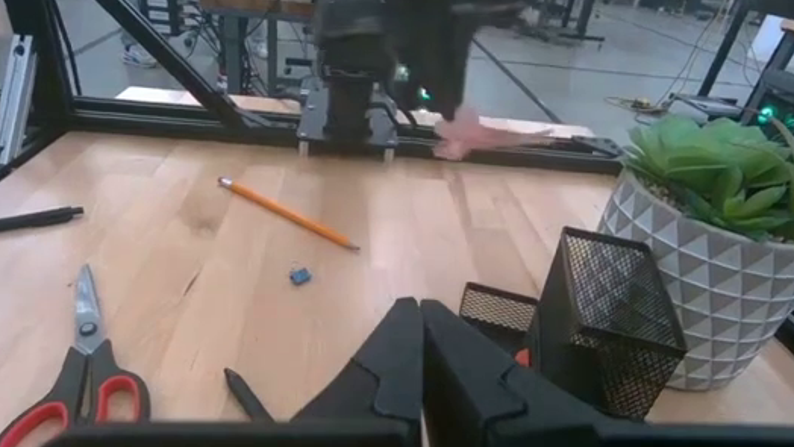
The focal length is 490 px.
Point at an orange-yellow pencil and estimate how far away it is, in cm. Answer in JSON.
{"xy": [244, 191], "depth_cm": 50.9}
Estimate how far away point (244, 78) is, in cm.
185.4
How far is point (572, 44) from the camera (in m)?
4.774
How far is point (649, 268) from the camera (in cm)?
30.1
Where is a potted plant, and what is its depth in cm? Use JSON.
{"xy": [726, 196], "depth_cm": 29.5}
